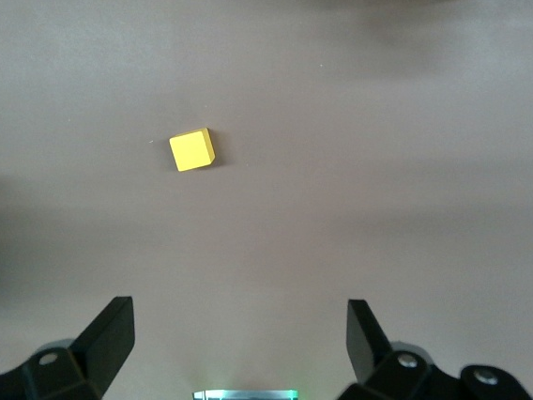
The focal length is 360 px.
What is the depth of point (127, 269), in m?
0.619
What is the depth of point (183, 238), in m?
0.603
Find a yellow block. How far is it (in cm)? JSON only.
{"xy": [191, 146], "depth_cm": 51.3}
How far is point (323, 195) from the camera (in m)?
0.579
